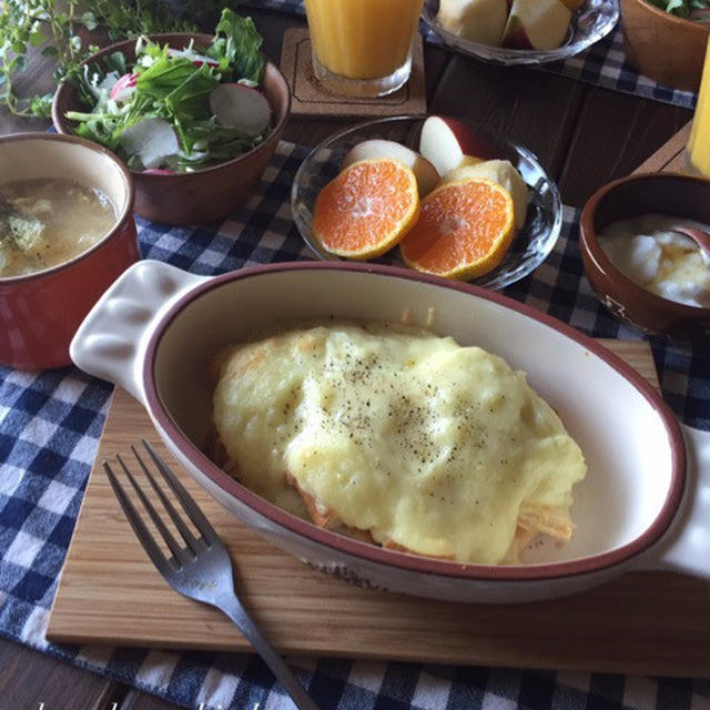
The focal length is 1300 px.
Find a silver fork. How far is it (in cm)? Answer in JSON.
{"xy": [196, 559], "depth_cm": 53.2}
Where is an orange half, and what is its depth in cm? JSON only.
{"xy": [462, 230], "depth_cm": 64.4}
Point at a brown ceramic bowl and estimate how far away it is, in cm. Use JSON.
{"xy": [201, 182], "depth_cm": 65.6}
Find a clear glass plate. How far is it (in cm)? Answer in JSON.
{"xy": [408, 134], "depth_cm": 71.6}
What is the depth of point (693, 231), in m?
0.652
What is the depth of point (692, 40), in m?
0.754
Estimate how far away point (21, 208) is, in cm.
62.4
